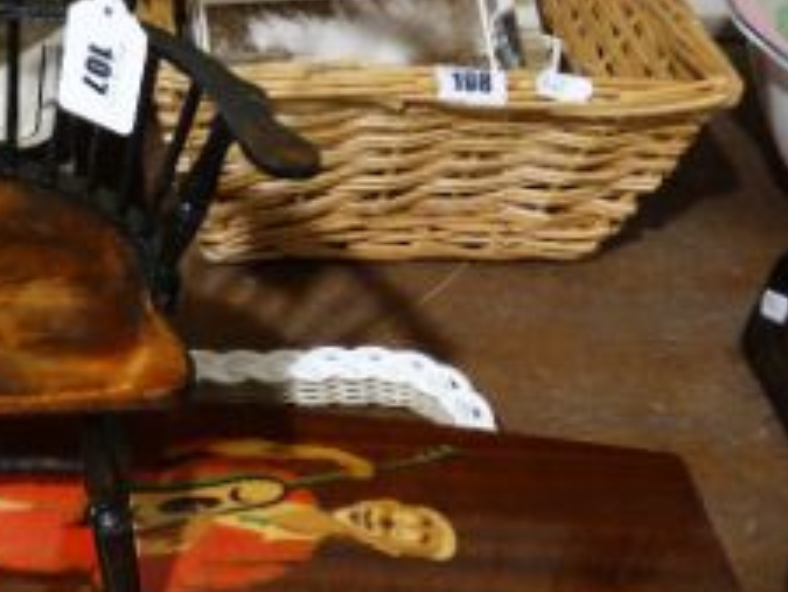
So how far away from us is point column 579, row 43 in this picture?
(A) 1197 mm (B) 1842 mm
A
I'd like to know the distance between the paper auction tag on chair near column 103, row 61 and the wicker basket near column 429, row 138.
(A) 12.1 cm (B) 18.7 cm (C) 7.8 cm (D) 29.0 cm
B
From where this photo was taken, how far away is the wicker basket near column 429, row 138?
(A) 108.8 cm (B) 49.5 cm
A
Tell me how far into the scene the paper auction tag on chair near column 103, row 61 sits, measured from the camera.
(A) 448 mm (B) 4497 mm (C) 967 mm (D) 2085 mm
C
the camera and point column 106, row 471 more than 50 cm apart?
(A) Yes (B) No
A
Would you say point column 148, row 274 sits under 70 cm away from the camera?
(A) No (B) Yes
A
